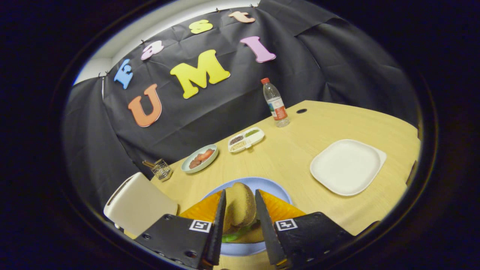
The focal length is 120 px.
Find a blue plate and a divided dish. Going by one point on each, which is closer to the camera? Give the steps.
Blue plate: at (273, 187), depth ≈ 20.6 cm
Divided dish: at (246, 139), depth ≈ 50.9 cm
Depths: 20.6 < 50.9
Closer to the camera: blue plate
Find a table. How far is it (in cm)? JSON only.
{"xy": [300, 150], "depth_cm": 31.4}
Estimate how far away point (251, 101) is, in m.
0.757
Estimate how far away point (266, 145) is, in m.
0.418
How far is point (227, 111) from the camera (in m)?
0.757
